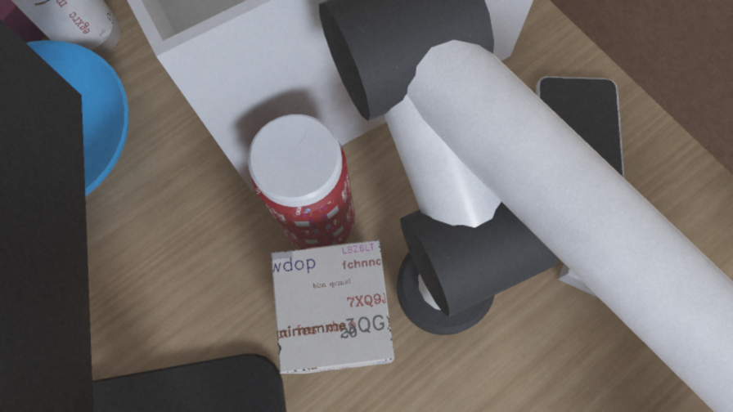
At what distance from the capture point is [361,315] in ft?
1.13

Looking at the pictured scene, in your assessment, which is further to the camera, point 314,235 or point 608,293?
point 314,235

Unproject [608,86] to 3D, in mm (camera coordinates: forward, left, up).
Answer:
(502, -210, 104)

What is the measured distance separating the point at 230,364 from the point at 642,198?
1.058ft

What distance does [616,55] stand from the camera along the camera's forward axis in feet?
3.31

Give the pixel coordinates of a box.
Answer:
[331,308]

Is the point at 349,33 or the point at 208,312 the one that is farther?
the point at 208,312

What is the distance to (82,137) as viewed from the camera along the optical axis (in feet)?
1.17

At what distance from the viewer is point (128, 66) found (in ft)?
1.73

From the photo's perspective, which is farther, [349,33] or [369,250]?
[369,250]

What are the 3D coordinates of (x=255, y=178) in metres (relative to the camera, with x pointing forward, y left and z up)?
(0.340, 0.065, 0.016)

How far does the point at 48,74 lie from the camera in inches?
12.88

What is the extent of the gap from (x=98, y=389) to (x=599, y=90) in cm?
47.5

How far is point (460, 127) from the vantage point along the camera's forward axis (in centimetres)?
24.4

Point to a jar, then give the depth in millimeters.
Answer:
[303, 180], 338 millimeters

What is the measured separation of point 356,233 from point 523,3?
0.22 m

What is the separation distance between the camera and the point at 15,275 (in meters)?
0.26

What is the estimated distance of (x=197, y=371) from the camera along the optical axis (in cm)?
44.2

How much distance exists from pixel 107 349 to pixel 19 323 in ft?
0.70
